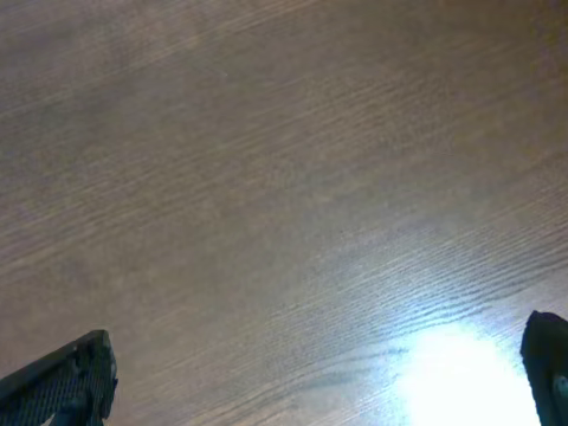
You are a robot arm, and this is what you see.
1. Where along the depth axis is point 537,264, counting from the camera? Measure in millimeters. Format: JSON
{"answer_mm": 309}
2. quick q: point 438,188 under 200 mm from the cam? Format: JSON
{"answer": false}
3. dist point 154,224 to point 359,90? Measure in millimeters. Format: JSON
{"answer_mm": 182}
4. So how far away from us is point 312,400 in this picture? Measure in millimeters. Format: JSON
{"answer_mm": 290}
